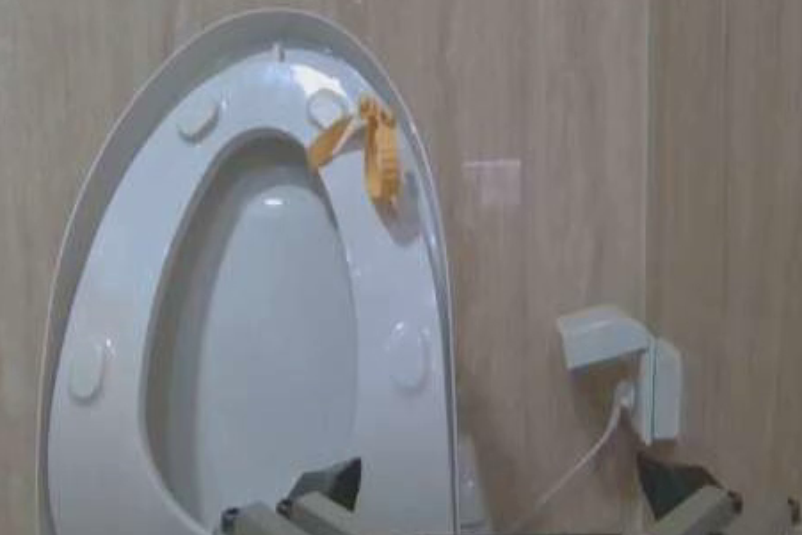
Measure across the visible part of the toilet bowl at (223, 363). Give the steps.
True size ≈ 38.0 cm
Edges: (43, 363), (452, 363)
Size in pixels = 452 - 43 = 409 px
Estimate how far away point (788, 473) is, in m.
0.514
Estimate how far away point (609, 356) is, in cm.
76.5
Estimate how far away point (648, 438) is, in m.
0.775
